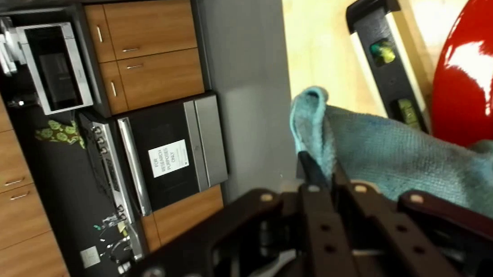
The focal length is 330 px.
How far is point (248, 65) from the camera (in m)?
2.091
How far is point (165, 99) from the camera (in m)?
2.361
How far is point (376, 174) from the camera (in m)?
0.172
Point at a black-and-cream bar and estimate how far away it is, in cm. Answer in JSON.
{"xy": [389, 61], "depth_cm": 26.6}
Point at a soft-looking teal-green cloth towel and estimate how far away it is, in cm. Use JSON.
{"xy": [403, 158], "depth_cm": 17.6}
